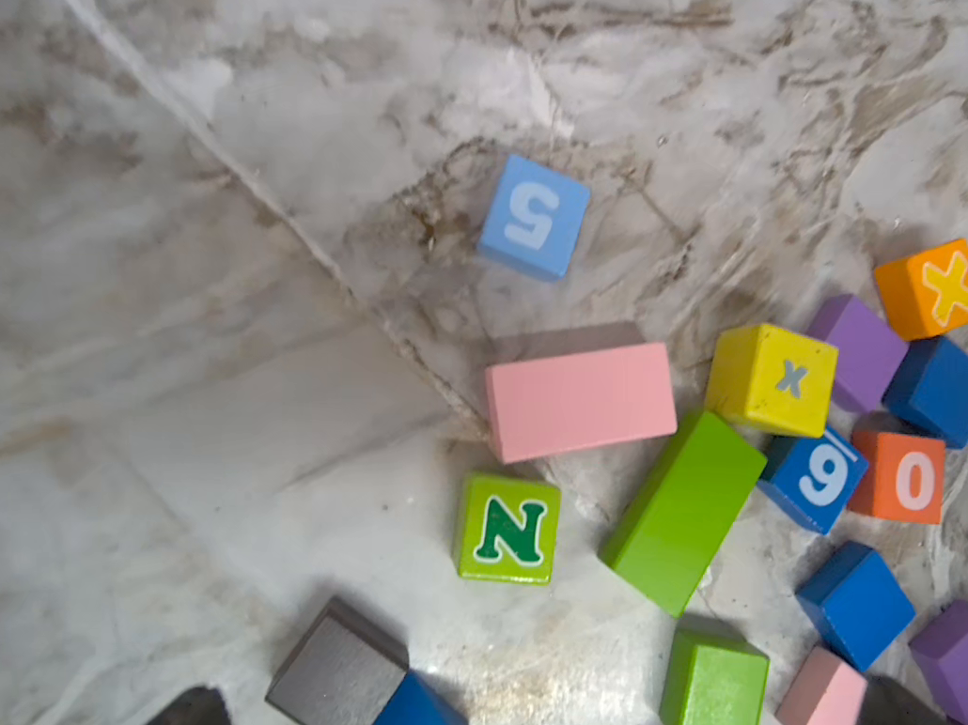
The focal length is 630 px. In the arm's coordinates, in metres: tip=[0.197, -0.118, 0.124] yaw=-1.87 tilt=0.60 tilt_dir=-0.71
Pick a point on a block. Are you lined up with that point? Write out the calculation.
Block: at (662, 547)
Going straight down, the gripper lands at: (458, 554)
Gap right in the picture: about 0.068 m
Gap up in the picture: about -0.002 m
Picture right, in the arm's axes = (cos(yaw), sin(yaw)) = (cos(-1.87), sin(-1.87)) = (-0.295, -0.956)
Picture up, in the arm's axes = (-sin(yaw), cos(yaw)) = (0.956, -0.295)
Move = gap right * picture right + gap up * picture up = 0.068 * (-0.295, -0.956) + (-0.002) * (0.956, -0.295) = (-0.022, -0.064) m
Goal = tip + move = (0.197, -0.118) + (-0.022, -0.064) = (0.175, -0.182) m
Length of the move = sqrt((-0.022)^2 + (-0.064)^2) = 0.068 m
Lined up (within 0.02 m)? 0.068 >= 0.02, so no
